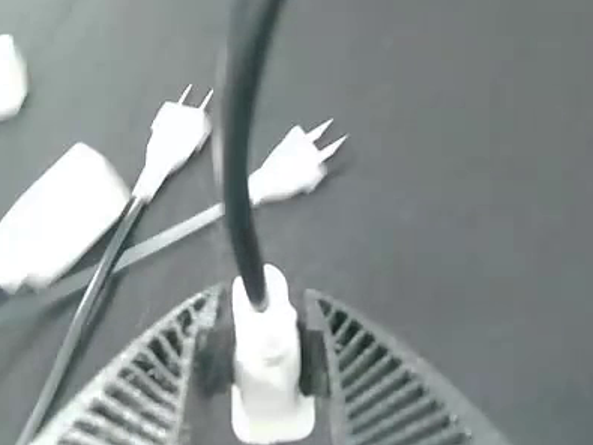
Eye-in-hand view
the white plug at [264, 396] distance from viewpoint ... 5.0 in
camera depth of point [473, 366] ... 9.2 in
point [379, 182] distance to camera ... 11.4 in
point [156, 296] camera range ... 10.9 in
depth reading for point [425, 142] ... 11.8 in
